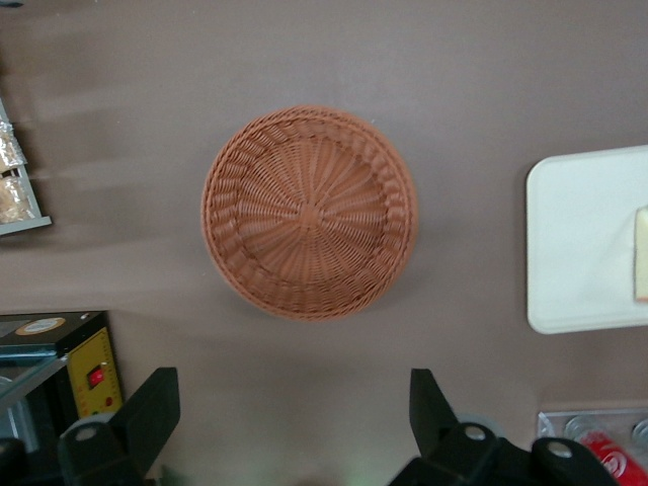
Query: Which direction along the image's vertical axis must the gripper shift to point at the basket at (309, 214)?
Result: up
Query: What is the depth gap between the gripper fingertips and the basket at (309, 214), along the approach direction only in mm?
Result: approx. 418 mm
